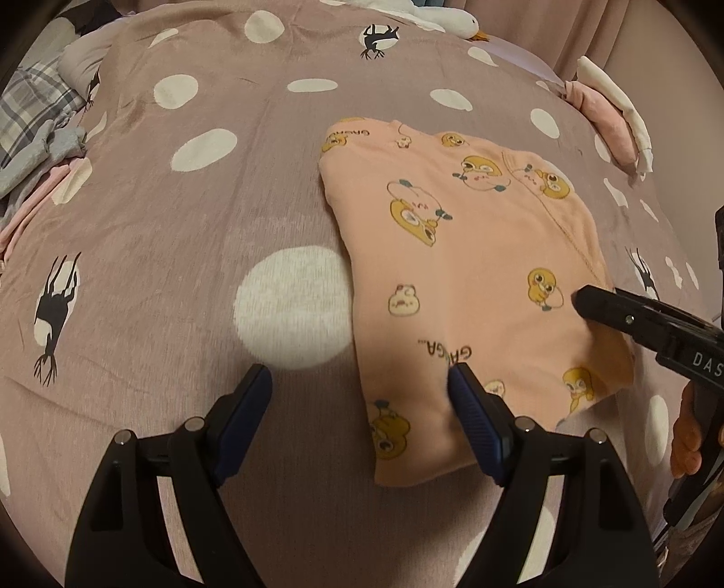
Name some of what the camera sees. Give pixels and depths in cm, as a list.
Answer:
- polka-dot bedspread [180,235]: 14.9 cm
- peach duck-print garment [475,281]: 13.5 cm

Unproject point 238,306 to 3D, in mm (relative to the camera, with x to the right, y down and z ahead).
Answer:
(-64, 5, 133)

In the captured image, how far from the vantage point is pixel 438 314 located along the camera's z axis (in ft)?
0.384

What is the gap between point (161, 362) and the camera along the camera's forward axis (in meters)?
0.111

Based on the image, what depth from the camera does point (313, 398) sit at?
4.56 inches

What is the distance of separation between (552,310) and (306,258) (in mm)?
143

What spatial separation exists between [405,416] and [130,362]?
14.0 cm

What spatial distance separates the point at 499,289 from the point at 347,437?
0.104 metres

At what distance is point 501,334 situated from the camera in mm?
123

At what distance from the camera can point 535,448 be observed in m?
0.059

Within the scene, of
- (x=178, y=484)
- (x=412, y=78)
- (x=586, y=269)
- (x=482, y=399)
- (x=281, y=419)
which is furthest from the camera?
(x=412, y=78)

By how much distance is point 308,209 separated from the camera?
0.171 meters

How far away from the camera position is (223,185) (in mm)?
177

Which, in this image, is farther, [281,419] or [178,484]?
[281,419]

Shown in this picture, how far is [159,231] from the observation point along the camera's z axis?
149mm

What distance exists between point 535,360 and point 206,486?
145mm

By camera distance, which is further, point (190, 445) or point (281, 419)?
point (281, 419)

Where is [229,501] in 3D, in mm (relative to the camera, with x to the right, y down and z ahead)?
(-57, 88, 85)
